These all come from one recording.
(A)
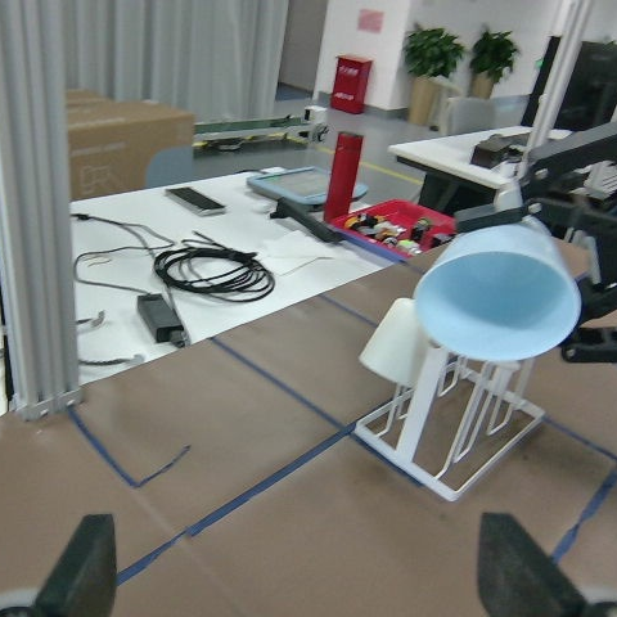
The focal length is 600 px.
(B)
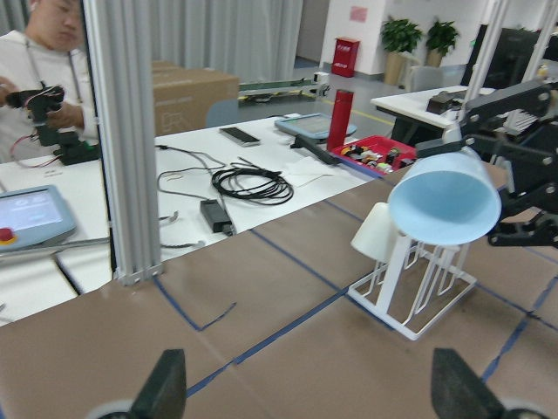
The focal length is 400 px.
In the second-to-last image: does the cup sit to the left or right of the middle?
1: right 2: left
1: right
